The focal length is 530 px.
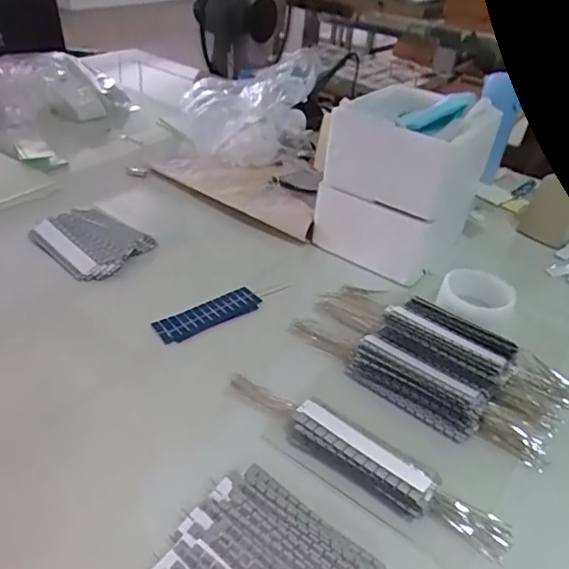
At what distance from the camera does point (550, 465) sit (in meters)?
0.506

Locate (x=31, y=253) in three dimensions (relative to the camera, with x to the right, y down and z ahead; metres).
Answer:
(-0.330, -0.040, 0.693)

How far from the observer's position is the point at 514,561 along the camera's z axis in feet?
1.395

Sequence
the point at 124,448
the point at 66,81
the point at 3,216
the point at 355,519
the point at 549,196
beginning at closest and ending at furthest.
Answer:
the point at 355,519 < the point at 124,448 < the point at 3,216 < the point at 549,196 < the point at 66,81

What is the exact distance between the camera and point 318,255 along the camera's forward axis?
79.3 cm

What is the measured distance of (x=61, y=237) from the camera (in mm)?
713

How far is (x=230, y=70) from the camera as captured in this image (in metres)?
2.146

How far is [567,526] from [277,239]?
51.5cm

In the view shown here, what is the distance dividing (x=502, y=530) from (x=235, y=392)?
27.1cm

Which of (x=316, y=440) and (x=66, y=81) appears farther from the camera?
(x=66, y=81)

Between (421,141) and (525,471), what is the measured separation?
0.405 meters

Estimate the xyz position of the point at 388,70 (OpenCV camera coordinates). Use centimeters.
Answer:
(44.2, -90.6, 224.4)

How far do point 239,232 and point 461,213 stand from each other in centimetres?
35.3

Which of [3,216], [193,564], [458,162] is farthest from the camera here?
[3,216]

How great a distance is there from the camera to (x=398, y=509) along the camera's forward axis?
447 mm

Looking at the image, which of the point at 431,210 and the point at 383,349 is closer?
the point at 383,349

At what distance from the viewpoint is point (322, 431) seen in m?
0.488

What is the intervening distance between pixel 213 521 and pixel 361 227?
0.470m

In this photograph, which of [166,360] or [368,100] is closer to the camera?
[166,360]

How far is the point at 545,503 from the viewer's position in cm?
47.4

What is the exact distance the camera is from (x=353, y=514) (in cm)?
44.3

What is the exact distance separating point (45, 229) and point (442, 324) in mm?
545

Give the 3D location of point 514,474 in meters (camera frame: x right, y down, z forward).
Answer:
(0.215, 0.177, 0.495)
